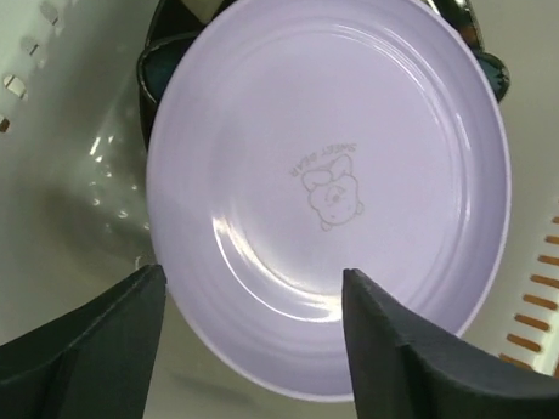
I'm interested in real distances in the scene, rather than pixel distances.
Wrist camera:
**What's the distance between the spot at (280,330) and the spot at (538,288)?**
142 mm.

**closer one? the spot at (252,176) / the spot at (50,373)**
The spot at (50,373).

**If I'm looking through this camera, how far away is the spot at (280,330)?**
222 mm.

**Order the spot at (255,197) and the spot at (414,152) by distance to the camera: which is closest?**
The spot at (255,197).

